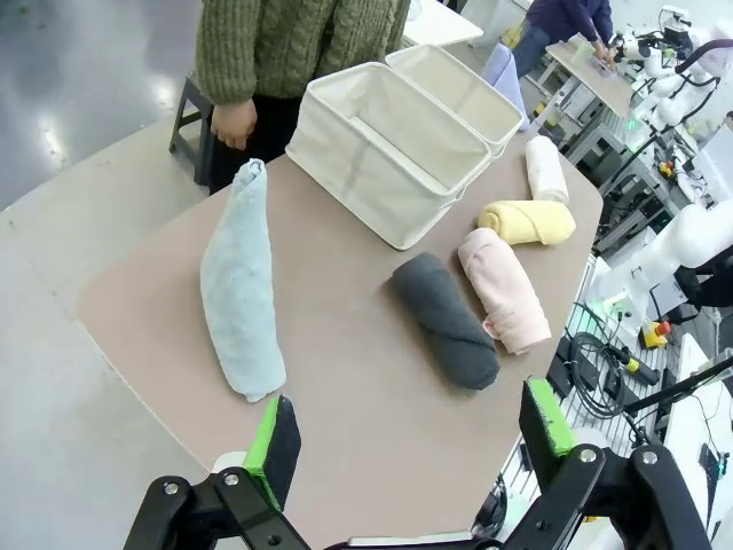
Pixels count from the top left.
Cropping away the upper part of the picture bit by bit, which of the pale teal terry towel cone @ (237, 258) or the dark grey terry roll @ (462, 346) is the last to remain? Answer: The dark grey terry roll
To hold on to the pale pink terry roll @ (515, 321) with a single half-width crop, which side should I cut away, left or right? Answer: Left
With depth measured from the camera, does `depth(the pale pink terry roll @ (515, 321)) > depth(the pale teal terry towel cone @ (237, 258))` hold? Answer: Yes
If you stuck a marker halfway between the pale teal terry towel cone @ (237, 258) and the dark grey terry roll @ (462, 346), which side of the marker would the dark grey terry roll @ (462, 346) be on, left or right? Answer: Right
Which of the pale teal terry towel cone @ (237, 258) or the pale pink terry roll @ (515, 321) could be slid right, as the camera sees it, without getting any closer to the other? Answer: The pale pink terry roll
